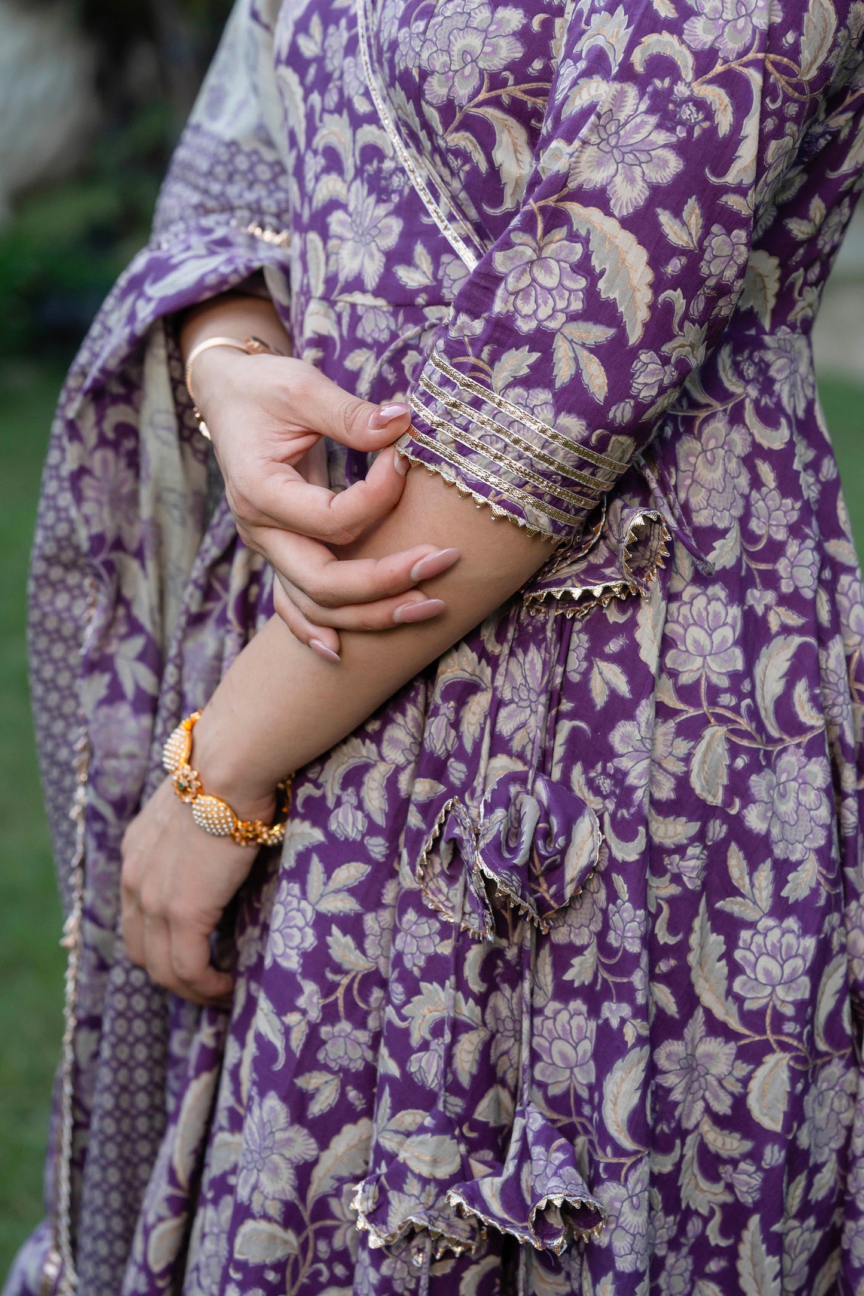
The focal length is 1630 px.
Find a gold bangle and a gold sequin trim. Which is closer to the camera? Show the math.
Gold bangle: pixel (213, 805), depth ≈ 71.8 cm
Gold sequin trim: pixel (525, 416), depth ≈ 60.9 cm
Comparison: 60.9 < 71.8
Closer: gold sequin trim
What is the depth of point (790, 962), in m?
0.665
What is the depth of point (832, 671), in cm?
69.4
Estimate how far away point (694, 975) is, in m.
0.674
